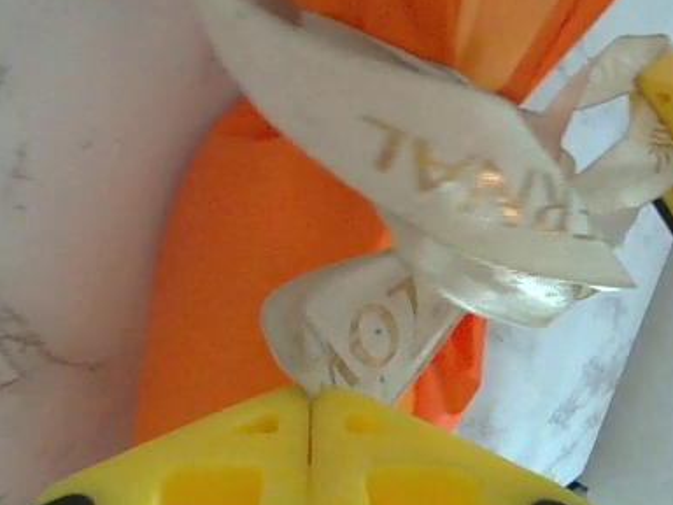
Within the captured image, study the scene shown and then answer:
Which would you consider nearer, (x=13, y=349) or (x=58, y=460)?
(x=13, y=349)

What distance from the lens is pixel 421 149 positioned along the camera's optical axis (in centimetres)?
11.4

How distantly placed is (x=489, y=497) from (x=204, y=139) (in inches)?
4.94

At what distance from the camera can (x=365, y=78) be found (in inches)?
4.52

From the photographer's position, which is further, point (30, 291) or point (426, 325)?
point (30, 291)

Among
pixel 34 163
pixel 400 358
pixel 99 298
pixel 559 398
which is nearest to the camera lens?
pixel 400 358

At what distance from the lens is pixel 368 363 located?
0.360 feet

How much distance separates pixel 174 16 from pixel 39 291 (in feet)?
0.226

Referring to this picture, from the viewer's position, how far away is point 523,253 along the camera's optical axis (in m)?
0.120

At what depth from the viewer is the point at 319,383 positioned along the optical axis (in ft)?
0.332

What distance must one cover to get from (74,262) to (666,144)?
0.618 feet

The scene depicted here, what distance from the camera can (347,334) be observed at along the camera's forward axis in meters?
0.108

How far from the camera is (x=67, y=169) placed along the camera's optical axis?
0.145 meters

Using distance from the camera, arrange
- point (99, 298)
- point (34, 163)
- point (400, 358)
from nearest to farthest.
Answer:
point (400, 358) < point (34, 163) < point (99, 298)

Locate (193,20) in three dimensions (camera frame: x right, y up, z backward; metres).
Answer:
(-0.033, 0.054, -0.155)

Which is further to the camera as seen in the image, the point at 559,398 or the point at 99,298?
the point at 559,398

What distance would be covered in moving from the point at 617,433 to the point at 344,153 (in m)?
0.707

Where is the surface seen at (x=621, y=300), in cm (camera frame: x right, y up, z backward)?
(23.0, -3.8, -56.7)

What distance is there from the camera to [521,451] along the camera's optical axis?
0.500 m

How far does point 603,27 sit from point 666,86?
0.441ft

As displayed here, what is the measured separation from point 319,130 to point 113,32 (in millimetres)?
57

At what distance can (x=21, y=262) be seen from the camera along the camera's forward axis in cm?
14.5

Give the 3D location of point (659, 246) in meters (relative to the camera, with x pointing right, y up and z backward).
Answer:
(0.281, 0.006, -0.609)
